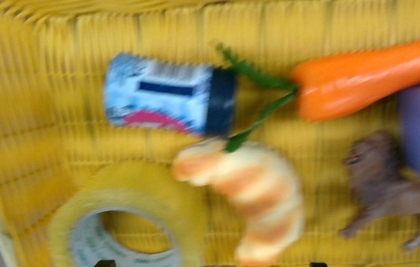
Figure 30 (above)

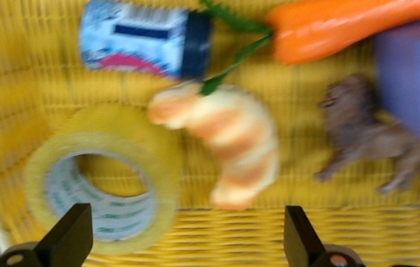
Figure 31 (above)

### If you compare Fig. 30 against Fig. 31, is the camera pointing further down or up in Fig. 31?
down

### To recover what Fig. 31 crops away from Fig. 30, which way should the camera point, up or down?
up

